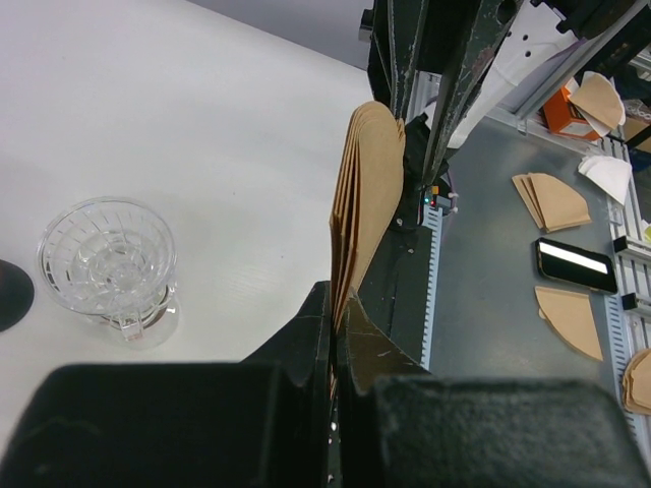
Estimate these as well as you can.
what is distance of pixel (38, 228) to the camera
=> 51.7 centimeters
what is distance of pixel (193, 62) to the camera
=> 70.5 centimeters
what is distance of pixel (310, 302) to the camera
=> 12.3 centimeters
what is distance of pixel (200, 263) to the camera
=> 55.8 centimeters
